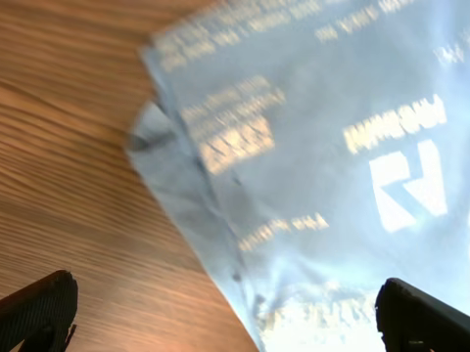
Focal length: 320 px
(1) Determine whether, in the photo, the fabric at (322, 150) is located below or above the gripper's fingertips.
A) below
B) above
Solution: B)
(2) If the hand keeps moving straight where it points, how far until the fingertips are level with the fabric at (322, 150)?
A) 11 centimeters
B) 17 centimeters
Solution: A)
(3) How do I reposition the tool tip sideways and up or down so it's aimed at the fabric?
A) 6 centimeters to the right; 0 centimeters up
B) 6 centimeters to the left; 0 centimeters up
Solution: A)
